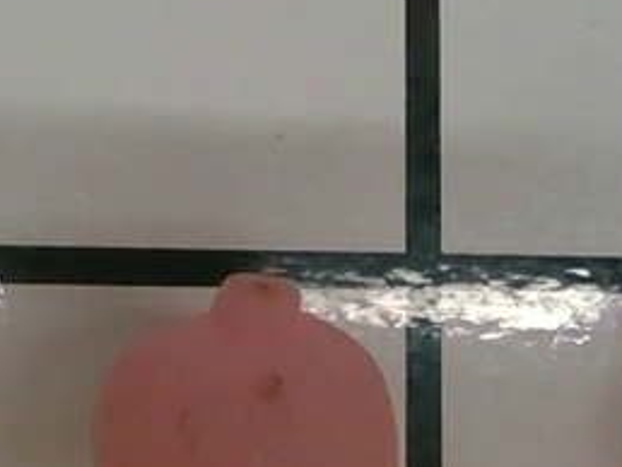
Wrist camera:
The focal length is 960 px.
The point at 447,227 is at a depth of 4 inches.
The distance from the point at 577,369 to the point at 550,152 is 1 inch.
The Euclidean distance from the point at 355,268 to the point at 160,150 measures 1 inch.
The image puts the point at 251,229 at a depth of 4 inches.
